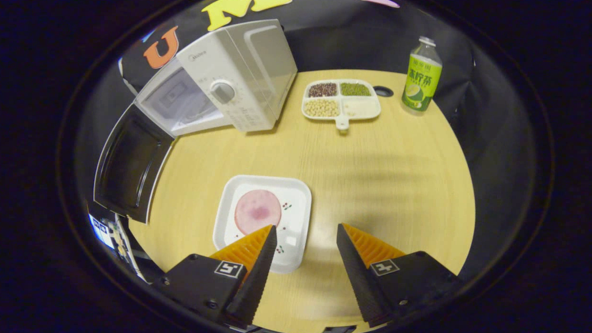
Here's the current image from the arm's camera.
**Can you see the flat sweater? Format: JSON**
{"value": false}

**Seen from the camera, which is farther off, the white microwave oven or point (341, 55)? Format: JSON**
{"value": "point (341, 55)"}

